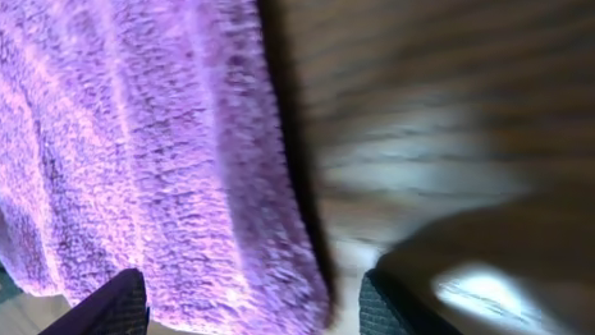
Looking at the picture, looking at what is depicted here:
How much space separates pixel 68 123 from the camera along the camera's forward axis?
0.505ft

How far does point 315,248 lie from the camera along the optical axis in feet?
0.34

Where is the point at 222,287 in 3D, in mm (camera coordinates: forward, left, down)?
(124, 23, 36)

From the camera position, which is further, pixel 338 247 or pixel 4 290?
pixel 4 290

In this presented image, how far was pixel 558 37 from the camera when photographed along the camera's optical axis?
0.07 metres

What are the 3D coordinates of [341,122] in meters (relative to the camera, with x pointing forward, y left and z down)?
(0.090, -0.009, -0.010)

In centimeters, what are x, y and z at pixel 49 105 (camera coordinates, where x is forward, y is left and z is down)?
(15.8, 10.2, -2.5)

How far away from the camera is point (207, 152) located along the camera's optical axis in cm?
11.2

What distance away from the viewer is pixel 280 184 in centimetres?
10.2

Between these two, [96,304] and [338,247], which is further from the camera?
[338,247]

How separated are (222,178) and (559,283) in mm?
76

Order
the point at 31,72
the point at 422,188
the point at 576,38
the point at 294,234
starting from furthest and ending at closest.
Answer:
the point at 31,72 → the point at 294,234 → the point at 422,188 → the point at 576,38

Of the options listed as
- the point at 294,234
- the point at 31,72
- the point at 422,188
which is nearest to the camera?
the point at 422,188

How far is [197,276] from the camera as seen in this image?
129 mm

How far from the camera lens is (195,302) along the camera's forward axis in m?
0.13

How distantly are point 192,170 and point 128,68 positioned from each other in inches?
1.49

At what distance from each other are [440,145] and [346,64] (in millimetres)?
24

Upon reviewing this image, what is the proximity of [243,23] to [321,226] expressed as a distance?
0.168ft

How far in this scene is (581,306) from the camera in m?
0.07

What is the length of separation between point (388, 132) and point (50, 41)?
0.428ft

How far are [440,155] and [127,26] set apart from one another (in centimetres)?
9.3

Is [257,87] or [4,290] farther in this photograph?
[4,290]

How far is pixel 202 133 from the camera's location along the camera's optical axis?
11.2 cm
